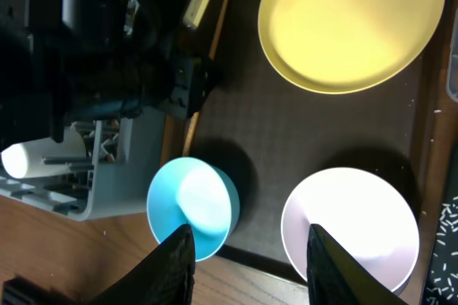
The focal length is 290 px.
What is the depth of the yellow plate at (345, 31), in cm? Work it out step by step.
Real size: about 17.2 cm
Opposite edges: (260, 38), (429, 38)
Size in the image = 429 - 260 = 169 px
Depth = focal length * real size / size in the image = 290 * 17.2 / 169 = 29.5 cm
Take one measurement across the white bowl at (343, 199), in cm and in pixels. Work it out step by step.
Real size: about 12.0 cm
Opposite edges: (281, 217), (418, 235)
Size in the image = sqrt((418 - 281)^2 + (235 - 217)^2) = 138 px
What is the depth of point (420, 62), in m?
0.285
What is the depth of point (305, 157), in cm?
32.7
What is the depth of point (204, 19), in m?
0.396
